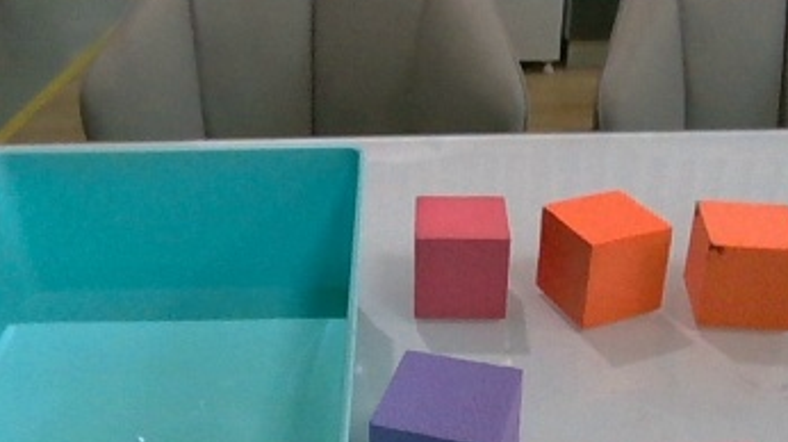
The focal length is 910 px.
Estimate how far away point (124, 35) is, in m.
0.968
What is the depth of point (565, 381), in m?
0.528
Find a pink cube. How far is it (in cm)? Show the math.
Location: (461, 233)
Opposite edges: (462, 197), (462, 317)
Apparent span = 317 - 197 = 120 px
Real span ≈ 7.7 cm
Distance from the camera = focal length · real span / apparent span = 910 · 7.7 / 120 = 58.4 cm
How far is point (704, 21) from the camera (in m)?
1.014
